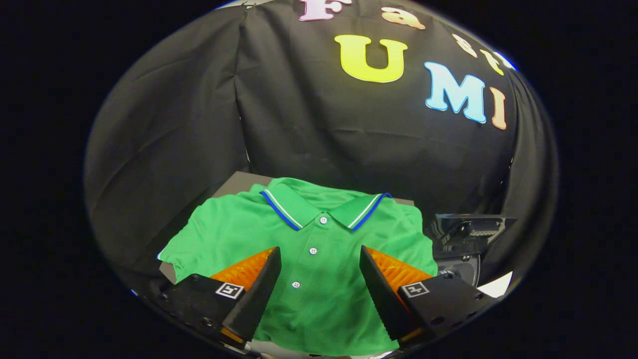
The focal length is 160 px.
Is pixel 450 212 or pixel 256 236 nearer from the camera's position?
pixel 256 236

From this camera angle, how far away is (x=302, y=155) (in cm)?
80.3

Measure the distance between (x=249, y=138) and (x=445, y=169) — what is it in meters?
1.01

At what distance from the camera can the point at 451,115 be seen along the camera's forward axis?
51.3cm

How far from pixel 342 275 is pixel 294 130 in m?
0.70

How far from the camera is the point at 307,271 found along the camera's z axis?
0.16 m

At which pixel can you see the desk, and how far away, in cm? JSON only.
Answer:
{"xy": [239, 180], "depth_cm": 31.2}

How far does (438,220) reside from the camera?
23.3 centimetres

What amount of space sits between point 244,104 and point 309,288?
0.75 m

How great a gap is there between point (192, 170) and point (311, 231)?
64.7 cm

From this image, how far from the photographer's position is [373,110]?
0.62 meters

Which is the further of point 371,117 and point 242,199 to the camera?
point 371,117

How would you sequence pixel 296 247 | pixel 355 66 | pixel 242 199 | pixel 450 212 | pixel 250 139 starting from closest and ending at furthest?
pixel 296 247 → pixel 242 199 → pixel 355 66 → pixel 250 139 → pixel 450 212

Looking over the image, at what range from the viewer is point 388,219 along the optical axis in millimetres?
196

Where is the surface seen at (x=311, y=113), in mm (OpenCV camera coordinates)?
(-54, -372, 659)

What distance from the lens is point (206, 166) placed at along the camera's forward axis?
1.871 ft

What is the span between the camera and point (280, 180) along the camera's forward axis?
258 mm

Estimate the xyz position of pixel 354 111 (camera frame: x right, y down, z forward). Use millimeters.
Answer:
(134, -375, 635)
